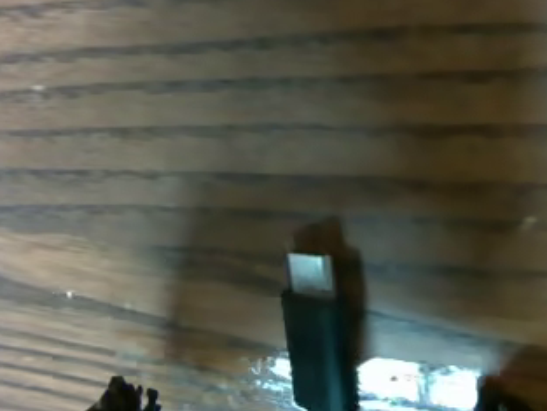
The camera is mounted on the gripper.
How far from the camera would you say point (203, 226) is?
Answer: 3.8 in
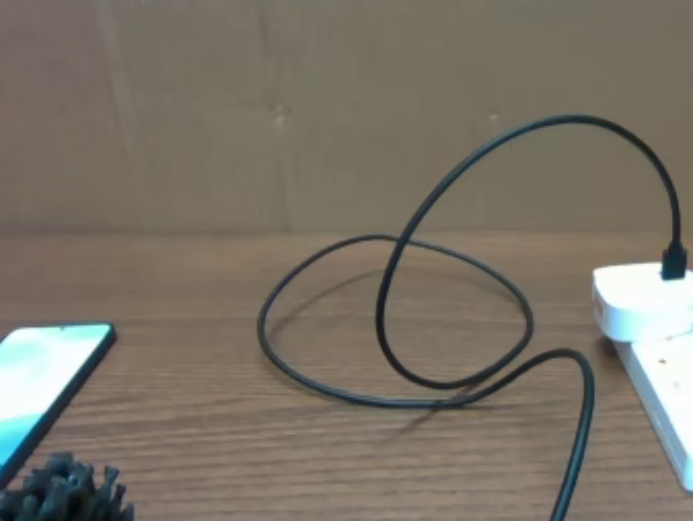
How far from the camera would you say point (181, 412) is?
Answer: 16.6 in
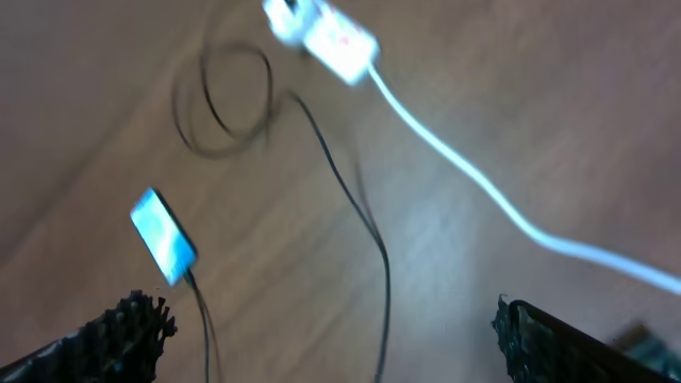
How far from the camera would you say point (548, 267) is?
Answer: 14.2 in
